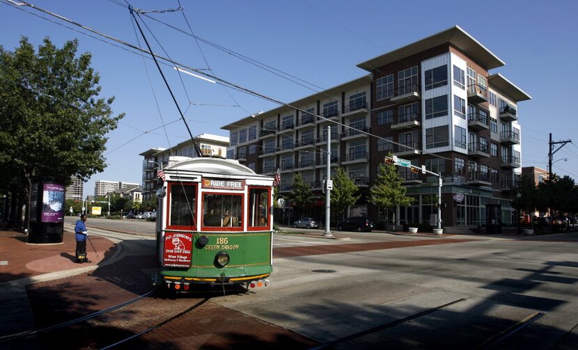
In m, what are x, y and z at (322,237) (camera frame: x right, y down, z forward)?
(2.49, 4.62, 28.81)

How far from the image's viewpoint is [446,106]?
4141 cm

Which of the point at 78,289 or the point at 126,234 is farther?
the point at 126,234

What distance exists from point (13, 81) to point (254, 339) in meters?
20.3

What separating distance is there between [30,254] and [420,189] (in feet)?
125

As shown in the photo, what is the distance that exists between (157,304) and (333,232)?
3326 centimetres

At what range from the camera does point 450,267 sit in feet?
41.4

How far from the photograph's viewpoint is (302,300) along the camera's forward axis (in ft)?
25.5

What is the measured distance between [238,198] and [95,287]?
430 centimetres

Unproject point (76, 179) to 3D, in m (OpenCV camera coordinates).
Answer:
(-14.97, 0.34, 27.59)

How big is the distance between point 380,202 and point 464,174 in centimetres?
1002

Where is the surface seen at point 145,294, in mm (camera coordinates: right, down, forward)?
(-3007, 2517, 8211)

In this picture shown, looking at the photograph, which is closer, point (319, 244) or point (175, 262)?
point (175, 262)

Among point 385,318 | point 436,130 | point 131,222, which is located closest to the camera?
point 385,318

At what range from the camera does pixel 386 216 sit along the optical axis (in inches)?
1845

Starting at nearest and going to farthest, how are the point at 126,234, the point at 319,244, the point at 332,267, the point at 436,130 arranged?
1. the point at 332,267
2. the point at 319,244
3. the point at 126,234
4. the point at 436,130

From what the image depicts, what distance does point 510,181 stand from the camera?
53.0m

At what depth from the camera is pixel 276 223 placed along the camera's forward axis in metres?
57.8

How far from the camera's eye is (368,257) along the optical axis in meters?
15.8

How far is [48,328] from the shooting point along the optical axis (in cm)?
582

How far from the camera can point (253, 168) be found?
70438mm

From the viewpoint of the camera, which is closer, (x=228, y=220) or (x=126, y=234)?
(x=228, y=220)

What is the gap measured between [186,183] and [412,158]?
40567 mm
